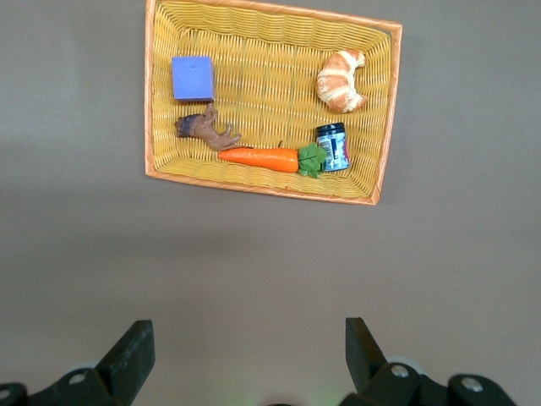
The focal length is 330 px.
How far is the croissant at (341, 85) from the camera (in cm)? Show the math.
True size ~ 9.5 cm
Edge pixels: (339, 52), (343, 112)
Apparent size = sqrt((343 - 339)**2 + (112 - 52)**2) = 60 px
Depth = focal length * true size / apparent size = 330 * 9.5 / 60 = 52.2 cm
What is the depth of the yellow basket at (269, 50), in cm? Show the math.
True size ~ 39.4 cm
Edge pixels: (145, 83), (393, 114)
Apparent size = sqrt((393 - 145)**2 + (114 - 83)**2) = 250 px
Depth = focal length * true size / apparent size = 330 * 39.4 / 250 = 52.0 cm
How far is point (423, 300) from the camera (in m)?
0.638
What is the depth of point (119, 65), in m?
0.559
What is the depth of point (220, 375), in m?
0.648
